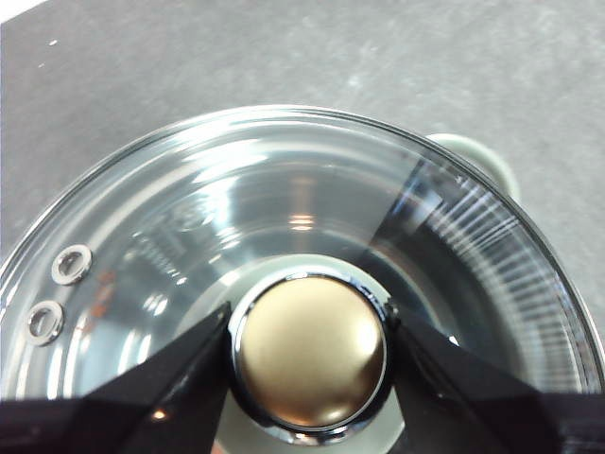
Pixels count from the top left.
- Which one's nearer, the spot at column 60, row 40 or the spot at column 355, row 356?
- Going with the spot at column 355, row 356.
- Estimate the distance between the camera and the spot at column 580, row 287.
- It's roughly 13 inches from the lens.
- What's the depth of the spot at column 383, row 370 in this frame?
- Approximately 4 inches.
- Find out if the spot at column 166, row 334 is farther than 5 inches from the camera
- yep
